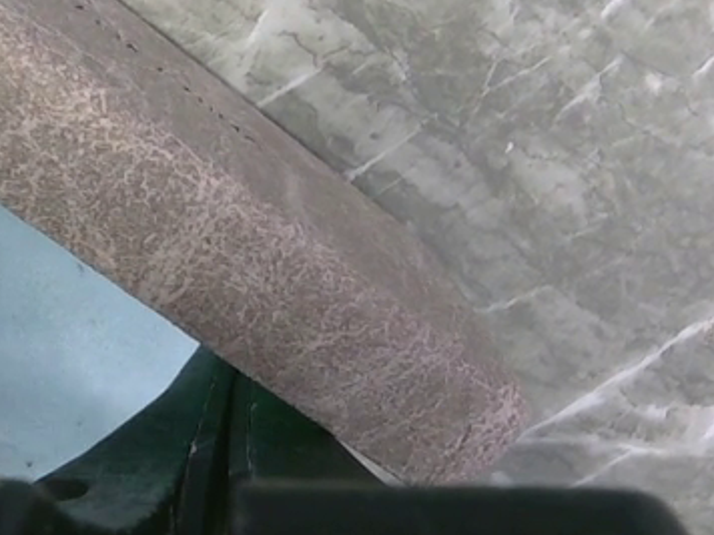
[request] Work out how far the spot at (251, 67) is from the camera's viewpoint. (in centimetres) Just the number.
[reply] 15.9
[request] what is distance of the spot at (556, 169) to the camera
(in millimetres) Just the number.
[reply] 176
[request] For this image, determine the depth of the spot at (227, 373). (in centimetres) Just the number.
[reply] 11.3
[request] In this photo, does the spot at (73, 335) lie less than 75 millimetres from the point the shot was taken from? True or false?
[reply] false
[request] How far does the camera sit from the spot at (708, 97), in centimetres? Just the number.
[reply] 17.6
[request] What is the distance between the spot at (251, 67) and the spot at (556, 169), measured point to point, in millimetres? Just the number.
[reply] 69
